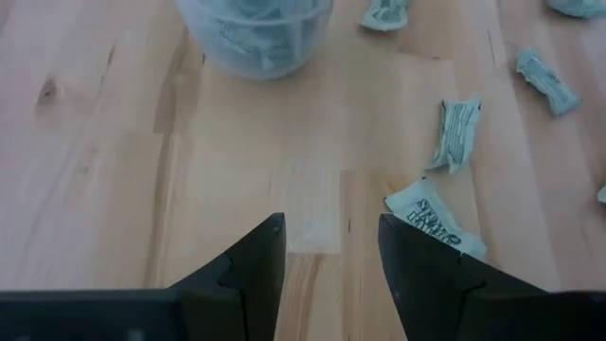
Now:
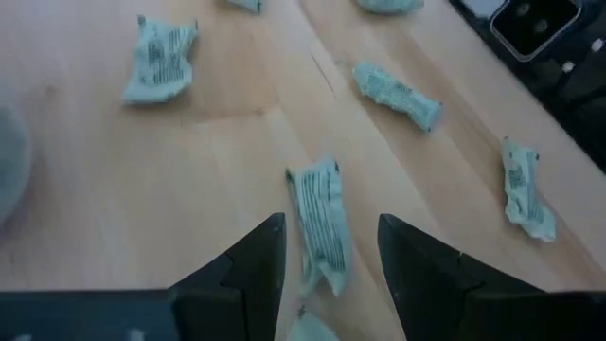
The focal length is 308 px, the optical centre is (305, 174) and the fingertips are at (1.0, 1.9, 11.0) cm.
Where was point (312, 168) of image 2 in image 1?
[462, 103]
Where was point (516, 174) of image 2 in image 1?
out of view
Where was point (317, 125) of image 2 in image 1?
[473, 80]
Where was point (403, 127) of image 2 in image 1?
[540, 106]
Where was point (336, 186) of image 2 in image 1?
[474, 118]
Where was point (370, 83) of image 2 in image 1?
[527, 65]
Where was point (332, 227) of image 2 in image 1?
[462, 139]
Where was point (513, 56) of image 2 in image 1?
out of view
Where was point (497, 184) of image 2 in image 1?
[600, 174]
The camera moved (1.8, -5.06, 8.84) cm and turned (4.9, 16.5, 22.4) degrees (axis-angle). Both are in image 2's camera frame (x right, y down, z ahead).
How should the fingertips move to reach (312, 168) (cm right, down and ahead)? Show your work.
Same point in image 1: (462, 103)
Lens distortion: small
Without the rotation = (462, 103) rotated by (-4.9, -16.5, -22.4) degrees = (333, 102)
Shift in y = 102 - 168 = -66 px
Pixels from centre = 102 - 174 = -72 px
Depth = (focal length * move down - pixels from centre * move ahead) / shift = (308 * (-5.06) - (-72) * 8.84) / (-66) = (-1558.48 - (-636.48)) / (-66) = -922 / (-66) = 14.0 cm
Right of the camera = (x - centre x) * depth / focal length = (312 - 305) * 14.0 / 308 = 0.3 cm
Down from the camera = (y - centre y) * depth / focal length = (168 - 174) * 14.0 / 308 = -0.3 cm
Offset = (right, down, depth) - fingertips = (0.3, -0.3, 14.0) - (1.0, 1.9, 11.0) = (-0.7, -2.2, 3.0) cm
Between the fingers? no
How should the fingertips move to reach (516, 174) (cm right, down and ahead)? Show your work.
Same point in image 1: out of view, so can't triangulate
Estimated depth ≈ 17.1 cm
Right of the camera ≈ 11.9 cm
Down from the camera ≈ 0.0 cm
Offset = (right, down, depth) - fingertips = (11.9, 0.0, 17.1) - (1.0, 1.9, 11.0) = (10.9, -1.9, 6.1) cm
Between the fingers? no
